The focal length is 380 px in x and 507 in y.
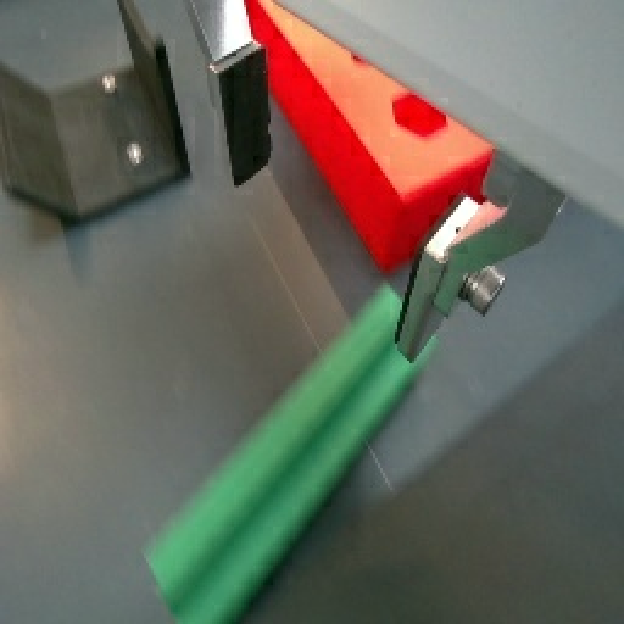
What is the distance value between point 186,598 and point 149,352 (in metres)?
0.10

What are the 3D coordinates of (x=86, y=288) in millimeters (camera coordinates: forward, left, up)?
(230, 133, 10)

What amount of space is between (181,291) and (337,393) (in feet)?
0.37

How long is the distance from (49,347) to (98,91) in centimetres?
17.7

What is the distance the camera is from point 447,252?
0.11 meters

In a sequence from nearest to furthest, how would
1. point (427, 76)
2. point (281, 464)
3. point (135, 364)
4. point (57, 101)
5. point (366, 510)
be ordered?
point (427, 76) → point (281, 464) → point (366, 510) → point (135, 364) → point (57, 101)

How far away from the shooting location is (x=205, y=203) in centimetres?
26.3

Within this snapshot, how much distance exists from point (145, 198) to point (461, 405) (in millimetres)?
227

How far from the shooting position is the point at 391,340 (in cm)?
19.0

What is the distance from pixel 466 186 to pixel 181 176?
0.19 metres

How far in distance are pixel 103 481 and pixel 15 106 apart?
21.4 cm

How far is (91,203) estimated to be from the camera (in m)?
0.25

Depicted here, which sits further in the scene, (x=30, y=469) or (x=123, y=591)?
(x=30, y=469)

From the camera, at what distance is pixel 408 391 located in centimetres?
20.6

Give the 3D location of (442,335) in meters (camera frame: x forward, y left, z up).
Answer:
(0.221, -0.080, -0.010)

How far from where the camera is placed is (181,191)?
0.27m

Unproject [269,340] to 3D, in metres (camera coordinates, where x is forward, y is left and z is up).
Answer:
(0.218, 0.020, -0.012)

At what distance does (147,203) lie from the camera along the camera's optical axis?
0.860ft

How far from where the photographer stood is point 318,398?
17.4 centimetres

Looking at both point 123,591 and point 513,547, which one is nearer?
point 513,547

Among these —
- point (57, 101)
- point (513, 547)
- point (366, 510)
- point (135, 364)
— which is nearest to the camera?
point (513, 547)

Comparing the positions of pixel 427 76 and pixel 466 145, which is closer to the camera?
pixel 427 76

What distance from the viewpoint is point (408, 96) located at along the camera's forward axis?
0.24m
